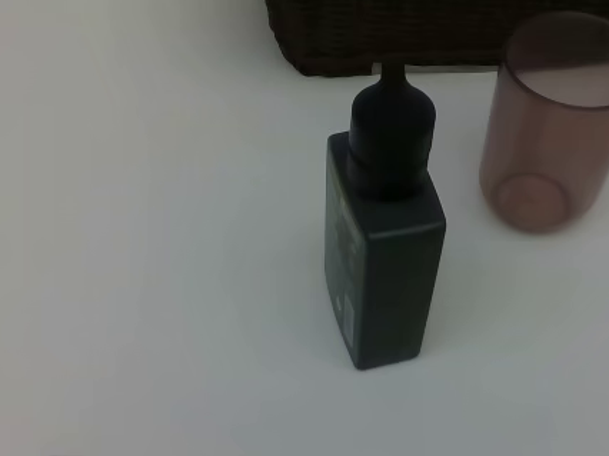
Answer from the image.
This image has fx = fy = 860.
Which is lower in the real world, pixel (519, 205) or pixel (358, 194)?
pixel (519, 205)
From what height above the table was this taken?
35.9cm
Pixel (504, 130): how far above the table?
6.6cm
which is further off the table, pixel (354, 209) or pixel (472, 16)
pixel (354, 209)
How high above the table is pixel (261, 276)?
0.0cm
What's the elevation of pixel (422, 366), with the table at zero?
0.0cm
